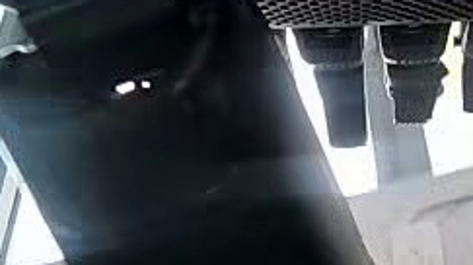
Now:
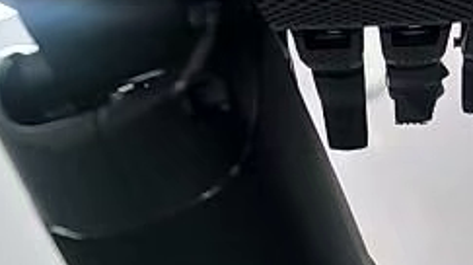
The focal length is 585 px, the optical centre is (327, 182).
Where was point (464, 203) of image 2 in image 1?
out of view
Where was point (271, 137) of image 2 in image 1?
on the gripper
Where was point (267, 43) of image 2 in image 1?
on the gripper
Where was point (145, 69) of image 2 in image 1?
on the gripper
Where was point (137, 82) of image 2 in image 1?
on the gripper
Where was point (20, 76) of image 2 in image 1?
on the gripper
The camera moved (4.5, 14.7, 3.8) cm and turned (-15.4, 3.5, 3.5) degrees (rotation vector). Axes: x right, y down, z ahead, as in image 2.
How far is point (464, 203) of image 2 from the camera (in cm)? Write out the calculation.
Same point in image 1: out of view, so can't triangulate
Depth by eye ~ 62.0 cm
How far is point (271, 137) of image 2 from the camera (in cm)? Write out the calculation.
Same point in image 1: it moves with the camera, so can't triangulate
Depth by eye ~ 6.1 cm
